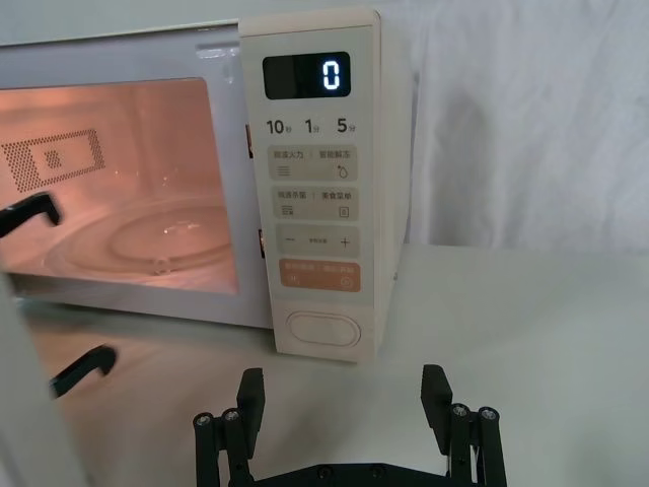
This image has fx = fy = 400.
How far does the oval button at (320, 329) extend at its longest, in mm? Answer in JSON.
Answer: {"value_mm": 56}
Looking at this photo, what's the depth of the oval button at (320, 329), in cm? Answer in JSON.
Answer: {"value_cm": 30.4}
